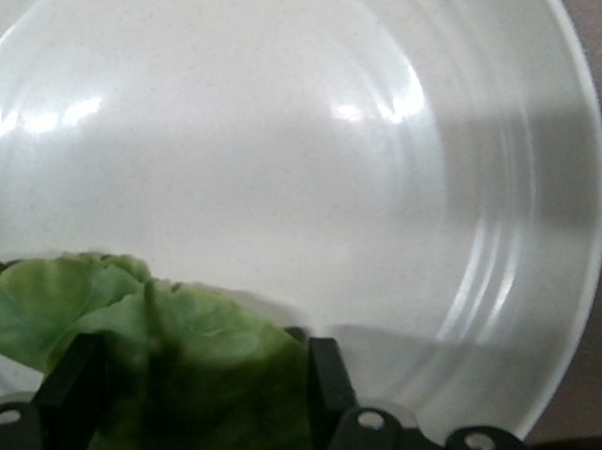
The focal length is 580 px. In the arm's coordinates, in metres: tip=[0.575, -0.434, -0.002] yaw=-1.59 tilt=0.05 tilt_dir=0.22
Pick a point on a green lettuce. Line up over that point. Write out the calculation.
Green lettuce: at (162, 353)
Spot straight below the gripper: (205, 382)
Offset right in the picture ≈ -0.009 m
Offset up in the picture ≈ 0.014 m
Picture right, in the arm's axes = (cos(yaw), sin(yaw)) = (cos(-1.59), sin(-1.59)) = (-0.019, -1.000)
Picture up, in the arm's axes = (-sin(yaw), cos(yaw)) = (1.000, -0.019)
Move = offset right * picture right + offset up * picture up = -0.009 * (-0.019, -1.000) + 0.014 * (1.000, -0.019) = (0.014, 0.009) m
New position = tip + move = (0.575, -0.434) + (0.014, 0.009) = (0.589, -0.425) m
Distance to move = sqrt(0.014^2 + 0.009^2) = 0.017 m
Lined up already (within 0.02 m)? 0.017 < 0.02, so yes
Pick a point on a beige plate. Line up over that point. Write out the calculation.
Beige plate: at (209, 68)
Spot straight below the gripper: (205, 382)
Offset right in the picture ≈ 0.003 m
Offset up in the picture ≈ 0.088 m
Picture right, in the arm's axes = (cos(yaw), sin(yaw)) = (cos(-1.59), sin(-1.59)) = (-0.019, -1.000)
Picture up, in the arm's axes = (-sin(yaw), cos(yaw)) = (1.000, -0.019)
Move = offset right * picture right + offset up * picture up = 0.003 * (-0.019, -1.000) + 0.088 * (1.000, -0.019) = (0.088, -0.005) m
New position = tip + move = (0.575, -0.434) + (0.088, -0.005) = (0.663, -0.439) m
Distance to move = sqrt(0.088^2 + (-0.005)^2) = 0.088 m
Lined up already (within 0.02 m)? 0.088 >= 0.02, so no
